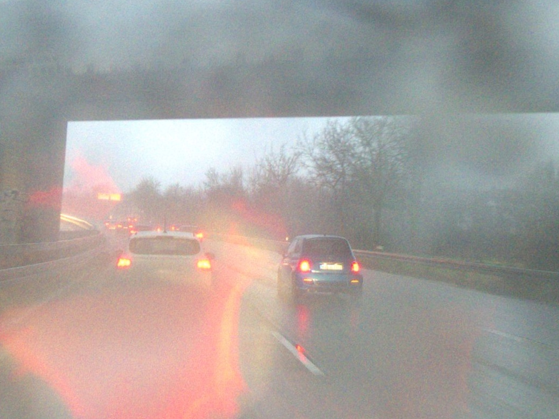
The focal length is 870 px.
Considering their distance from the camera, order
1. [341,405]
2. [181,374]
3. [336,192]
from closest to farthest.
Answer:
[341,405] < [181,374] < [336,192]

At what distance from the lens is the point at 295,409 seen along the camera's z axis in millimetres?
7600

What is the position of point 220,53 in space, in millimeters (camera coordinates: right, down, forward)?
(-1270, -3184, 18653)

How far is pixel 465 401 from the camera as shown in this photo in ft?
26.8

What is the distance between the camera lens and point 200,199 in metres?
13.7

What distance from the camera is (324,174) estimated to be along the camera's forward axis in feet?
63.6

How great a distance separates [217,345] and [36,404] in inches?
252

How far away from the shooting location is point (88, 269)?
528 inches

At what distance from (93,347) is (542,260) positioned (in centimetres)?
1832

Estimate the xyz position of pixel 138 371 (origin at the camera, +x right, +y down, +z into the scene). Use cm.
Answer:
(-217, 239, 1318)

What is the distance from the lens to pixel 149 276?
1347cm

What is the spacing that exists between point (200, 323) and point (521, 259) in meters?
17.8

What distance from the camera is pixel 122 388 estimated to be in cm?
1326

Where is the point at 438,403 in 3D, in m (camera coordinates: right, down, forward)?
(1.44, 1.69, 8.03)

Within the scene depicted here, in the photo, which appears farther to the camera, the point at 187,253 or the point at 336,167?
the point at 336,167

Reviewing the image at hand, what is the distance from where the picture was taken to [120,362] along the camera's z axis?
13.2 meters

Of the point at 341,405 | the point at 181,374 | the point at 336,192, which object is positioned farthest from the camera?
the point at 336,192

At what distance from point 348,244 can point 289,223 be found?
1383mm

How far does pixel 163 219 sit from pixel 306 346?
6.77 m

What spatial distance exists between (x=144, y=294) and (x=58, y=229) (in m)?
15.3

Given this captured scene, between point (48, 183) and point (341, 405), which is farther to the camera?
point (48, 183)

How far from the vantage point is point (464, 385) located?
9.14m

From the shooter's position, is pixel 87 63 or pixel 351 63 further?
pixel 87 63
